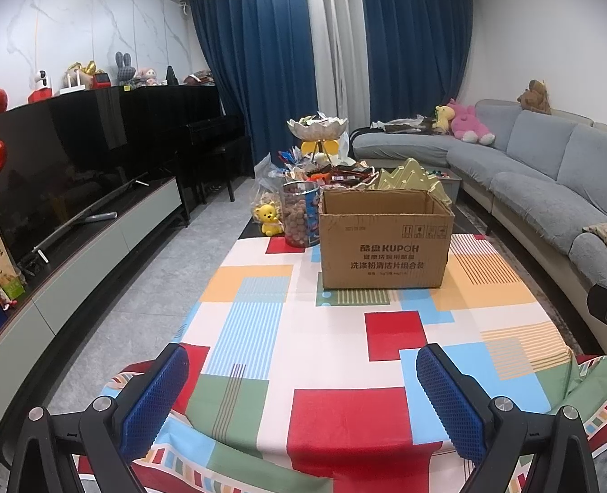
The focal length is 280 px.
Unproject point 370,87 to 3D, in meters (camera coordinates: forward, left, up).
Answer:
(2.485, -0.688, 1.668)

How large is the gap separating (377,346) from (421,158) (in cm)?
197.3

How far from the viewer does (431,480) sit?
0.747 ft

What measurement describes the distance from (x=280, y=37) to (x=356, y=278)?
2811mm

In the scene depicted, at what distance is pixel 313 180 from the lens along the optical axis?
78.8cm

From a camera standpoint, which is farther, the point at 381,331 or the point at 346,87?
the point at 346,87

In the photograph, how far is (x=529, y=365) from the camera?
0.30 m

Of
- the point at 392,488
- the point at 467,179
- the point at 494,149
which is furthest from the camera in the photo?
the point at 494,149

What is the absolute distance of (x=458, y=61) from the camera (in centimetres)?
215.4

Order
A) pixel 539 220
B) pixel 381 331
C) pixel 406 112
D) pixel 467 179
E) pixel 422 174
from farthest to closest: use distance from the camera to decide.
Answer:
pixel 406 112 → pixel 467 179 → pixel 539 220 → pixel 422 174 → pixel 381 331

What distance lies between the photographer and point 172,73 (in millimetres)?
1822

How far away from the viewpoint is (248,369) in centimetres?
37.7

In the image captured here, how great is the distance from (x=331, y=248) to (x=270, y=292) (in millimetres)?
155

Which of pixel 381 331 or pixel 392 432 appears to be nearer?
pixel 392 432

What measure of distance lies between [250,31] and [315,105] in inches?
43.76

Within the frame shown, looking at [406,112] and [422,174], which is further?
[406,112]

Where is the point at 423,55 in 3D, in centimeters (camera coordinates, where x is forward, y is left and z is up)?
(222.6, -125.4, 205.9)

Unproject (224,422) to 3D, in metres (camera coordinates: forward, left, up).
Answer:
(0.298, 0.104, -0.228)

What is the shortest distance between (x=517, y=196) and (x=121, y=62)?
8.655 ft

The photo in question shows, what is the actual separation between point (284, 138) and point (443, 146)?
5.191ft

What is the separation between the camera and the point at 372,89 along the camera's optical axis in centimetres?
249.0

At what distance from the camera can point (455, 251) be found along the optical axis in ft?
1.98

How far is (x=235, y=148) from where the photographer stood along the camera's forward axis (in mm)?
2361
